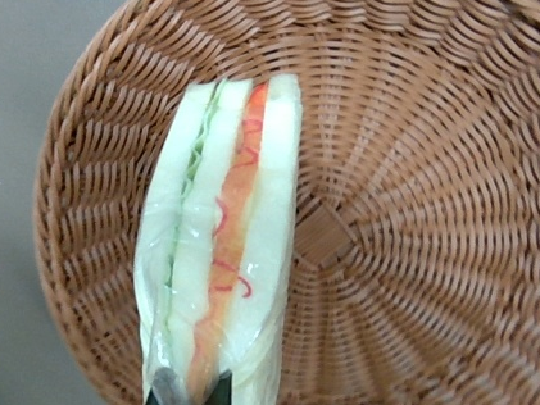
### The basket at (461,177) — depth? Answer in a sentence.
The camera sees the basket at (461,177) at a depth of 0.265 m.

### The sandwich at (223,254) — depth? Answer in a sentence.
The camera sees the sandwich at (223,254) at a depth of 0.156 m.

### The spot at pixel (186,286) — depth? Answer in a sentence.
The camera sees the spot at pixel (186,286) at a depth of 0.150 m.

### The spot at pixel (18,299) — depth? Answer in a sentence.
The camera sees the spot at pixel (18,299) at a depth of 0.318 m.

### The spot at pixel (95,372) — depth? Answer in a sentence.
The camera sees the spot at pixel (95,372) at a depth of 0.261 m.

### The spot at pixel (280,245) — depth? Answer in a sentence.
The camera sees the spot at pixel (280,245) at a depth of 0.160 m.

